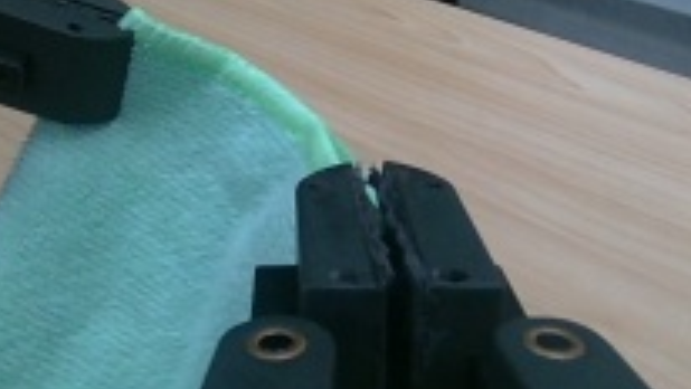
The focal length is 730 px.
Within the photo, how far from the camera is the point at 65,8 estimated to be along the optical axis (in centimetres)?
14.6

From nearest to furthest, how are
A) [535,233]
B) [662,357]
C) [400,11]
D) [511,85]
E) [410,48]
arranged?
[662,357] → [535,233] → [511,85] → [410,48] → [400,11]

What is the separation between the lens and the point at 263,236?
0.475 ft

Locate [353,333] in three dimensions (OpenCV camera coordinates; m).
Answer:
(0.001, 0.014, 0.074)

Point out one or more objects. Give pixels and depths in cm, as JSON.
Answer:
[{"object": "cloth", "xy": [119, 269], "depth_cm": 14.7}]

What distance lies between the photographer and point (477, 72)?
433 millimetres

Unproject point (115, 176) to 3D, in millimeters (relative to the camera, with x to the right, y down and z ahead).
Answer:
(-48, -4, 150)

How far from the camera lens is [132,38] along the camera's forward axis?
144mm

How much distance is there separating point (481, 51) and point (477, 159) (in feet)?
0.367

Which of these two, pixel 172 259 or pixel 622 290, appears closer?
pixel 172 259

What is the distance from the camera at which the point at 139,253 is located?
14.8cm

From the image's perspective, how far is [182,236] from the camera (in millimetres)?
148

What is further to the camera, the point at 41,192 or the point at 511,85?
the point at 511,85

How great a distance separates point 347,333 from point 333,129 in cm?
32.1

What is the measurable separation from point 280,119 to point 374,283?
8.0cm

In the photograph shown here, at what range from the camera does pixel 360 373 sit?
75mm

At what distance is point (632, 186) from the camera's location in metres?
0.347

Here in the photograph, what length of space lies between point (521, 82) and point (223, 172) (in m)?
0.307
